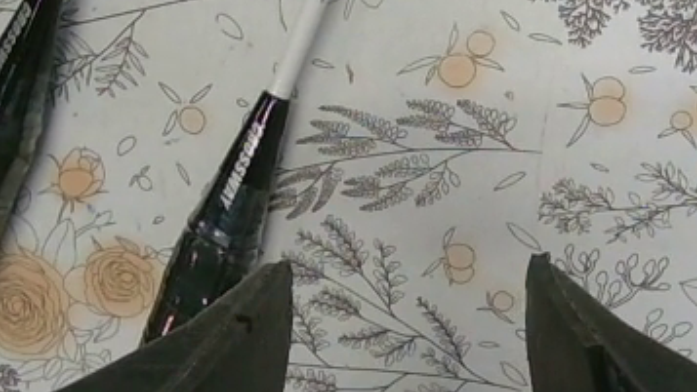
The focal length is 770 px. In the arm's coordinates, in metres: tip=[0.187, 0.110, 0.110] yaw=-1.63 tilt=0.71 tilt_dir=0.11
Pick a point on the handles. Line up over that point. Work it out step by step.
Handles: pixel (221, 229)
Going straight down, the gripper lands at: (457, 189)
Offset right in the picture ~ -0.071 m
Offset up in the picture ~ -0.010 m
Picture right, in the arm's axes = (cos(yaw), sin(yaw)) = (cos(-1.63), sin(-1.63)) = (-0.059, -0.998)
Picture up, in the arm's axes = (-sin(yaw), cos(yaw)) = (0.998, -0.059)
Move = offset right * picture right + offset up * picture up = -0.071 * (-0.059, -0.998) + (-0.010) * (0.998, -0.059) = (-0.006, 0.071) m
Target = tip + move = (0.187, 0.110) + (-0.006, 0.071) = (0.181, 0.181) m
Distance to move = sqrt((-0.006)**2 + 0.071**2) = 0.071 m
Lined up before the move (within 0.02 m)? 0.071 >= 0.02, so no
